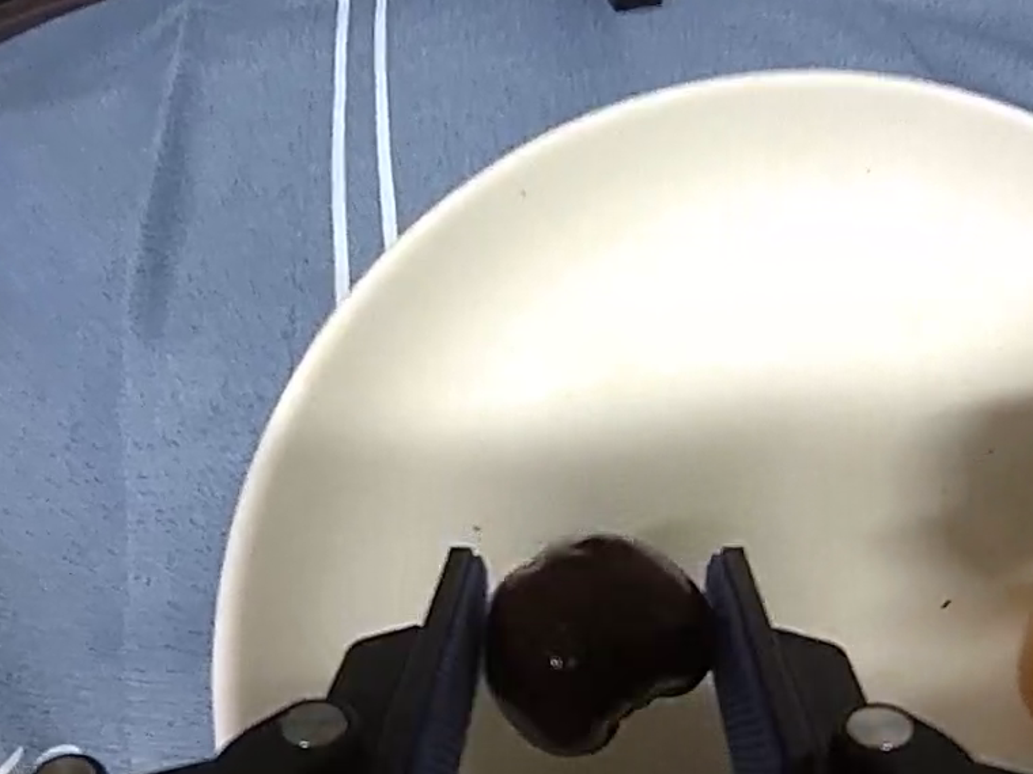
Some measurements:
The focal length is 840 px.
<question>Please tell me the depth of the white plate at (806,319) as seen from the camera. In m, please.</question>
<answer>That's 0.183 m.</answer>
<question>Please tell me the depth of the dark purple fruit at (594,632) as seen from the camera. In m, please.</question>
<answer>That's 0.105 m.</answer>
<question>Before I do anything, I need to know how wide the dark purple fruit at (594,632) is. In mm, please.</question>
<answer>About 31 mm, judging by the image.</answer>
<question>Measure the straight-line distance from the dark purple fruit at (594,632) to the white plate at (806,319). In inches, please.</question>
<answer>Roughly 4.0 in in a straight line.</answer>
